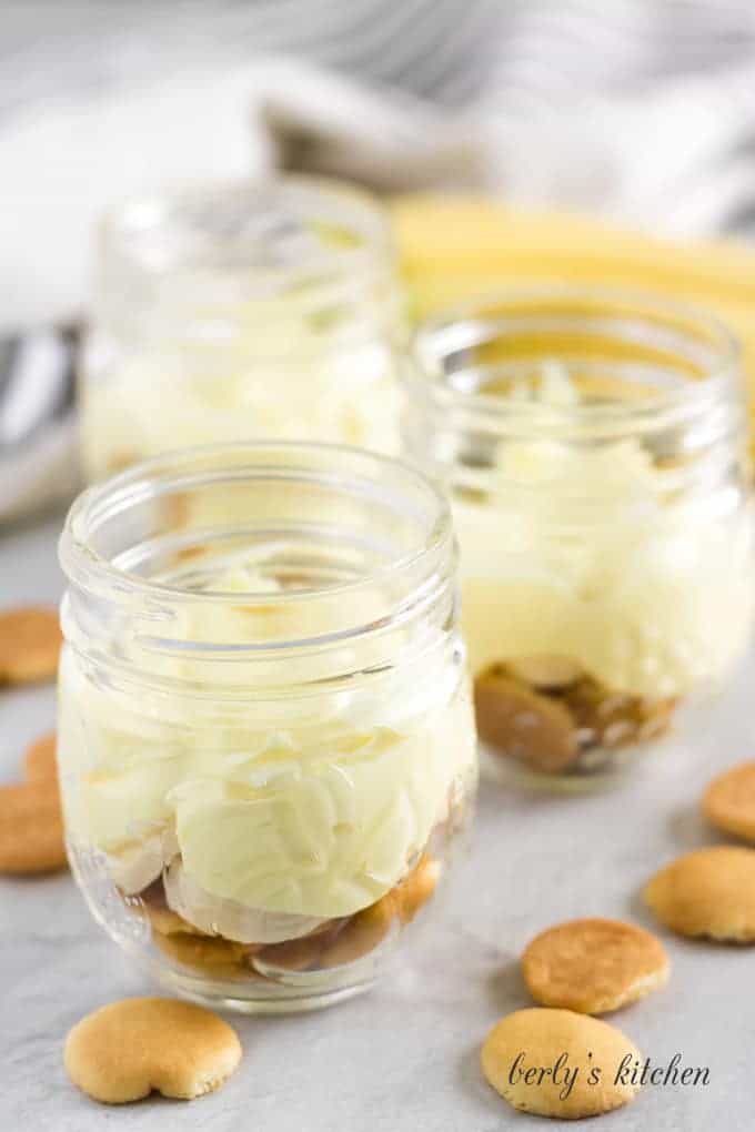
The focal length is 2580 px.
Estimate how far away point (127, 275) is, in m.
0.69
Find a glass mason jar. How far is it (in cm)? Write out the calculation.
Location: (262, 718)
Edge pixels: (262, 442), (262, 1008)
Apparent size = 1008 - 442 = 566 px
True size ~ 11.2 cm
Distance = focal length * true size / apparent size = 2580 * 11.2 / 566 = 51.1 cm
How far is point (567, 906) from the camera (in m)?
0.57
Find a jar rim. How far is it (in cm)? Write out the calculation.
Location: (171, 461)
Edge pixels: (62, 532), (450, 508)
Apparent size = sqrt((450 - 62)**2 + (532 - 508)**2) = 389 px
True size ~ 8.0 cm
Distance = focal length * true size / apparent size = 2580 * 8.0 / 389 = 53.1 cm
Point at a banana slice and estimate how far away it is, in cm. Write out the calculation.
Location: (230, 912)
Edge pixels: (165, 891), (306, 935)
Apparent size = sqrt((306 - 165)**2 + (935 - 891)**2) = 148 px
True size ~ 2.9 cm
Distance = focal length * true size / apparent size = 2580 * 2.9 / 148 = 50.6 cm
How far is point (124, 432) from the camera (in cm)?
68.8
